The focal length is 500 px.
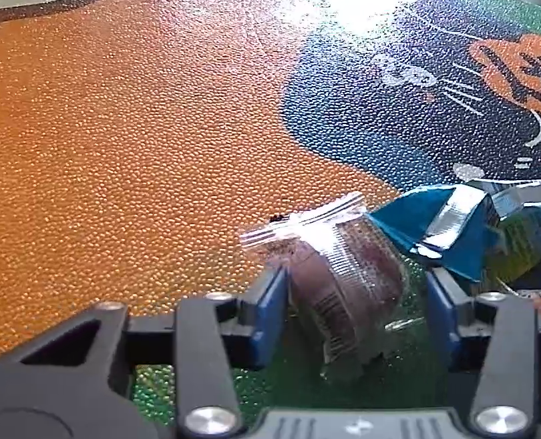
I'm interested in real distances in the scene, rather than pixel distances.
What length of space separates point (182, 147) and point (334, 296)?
0.100m

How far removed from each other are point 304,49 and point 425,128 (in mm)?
82

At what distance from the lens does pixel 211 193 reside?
19.4 centimetres

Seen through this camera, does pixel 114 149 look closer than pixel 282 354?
No

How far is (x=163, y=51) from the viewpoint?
24.5 cm

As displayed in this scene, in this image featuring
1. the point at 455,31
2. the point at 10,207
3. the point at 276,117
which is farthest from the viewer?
the point at 455,31

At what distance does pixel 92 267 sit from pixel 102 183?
3.8cm

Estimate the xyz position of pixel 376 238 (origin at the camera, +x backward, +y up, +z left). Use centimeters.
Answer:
(-15.6, -0.6, -3.3)

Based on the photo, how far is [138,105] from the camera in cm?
21.8

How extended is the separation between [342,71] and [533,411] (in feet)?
0.733

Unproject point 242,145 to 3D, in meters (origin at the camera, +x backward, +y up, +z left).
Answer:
(-0.212, 0.032, 0.012)

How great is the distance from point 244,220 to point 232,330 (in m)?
0.090

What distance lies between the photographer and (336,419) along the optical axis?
0.212ft

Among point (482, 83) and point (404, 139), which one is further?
point (482, 83)

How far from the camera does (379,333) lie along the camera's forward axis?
0.475ft

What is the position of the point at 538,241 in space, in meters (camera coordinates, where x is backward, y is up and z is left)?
(-0.178, -0.011, -0.106)

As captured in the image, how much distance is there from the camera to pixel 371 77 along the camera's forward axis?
257mm

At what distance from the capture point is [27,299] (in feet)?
0.510

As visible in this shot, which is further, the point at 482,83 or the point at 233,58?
the point at 482,83

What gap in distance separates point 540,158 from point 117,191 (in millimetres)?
212

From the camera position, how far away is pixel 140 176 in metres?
0.195

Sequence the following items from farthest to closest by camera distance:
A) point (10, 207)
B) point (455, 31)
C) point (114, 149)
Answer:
point (455, 31), point (114, 149), point (10, 207)

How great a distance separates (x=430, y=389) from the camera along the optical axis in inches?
6.07
